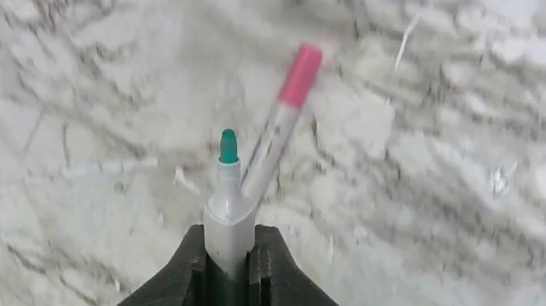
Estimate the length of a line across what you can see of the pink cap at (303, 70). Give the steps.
True span ~ 3.0 cm
Edge pixels: (289, 103), (313, 47)
Apparent span = sqrt((313 - 289)**2 + (103 - 47)**2) = 61 px
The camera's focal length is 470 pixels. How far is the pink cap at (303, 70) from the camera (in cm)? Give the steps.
Depth = focal length * true span / apparent span = 470 * 3.0 / 61 = 23.1 cm
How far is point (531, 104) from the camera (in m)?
0.213
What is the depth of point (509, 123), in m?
0.216
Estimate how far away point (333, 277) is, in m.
0.243
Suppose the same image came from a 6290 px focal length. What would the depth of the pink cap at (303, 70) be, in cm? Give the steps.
Depth = focal length * true span / apparent span = 6290 * 3.0 / 61 = 309.3 cm
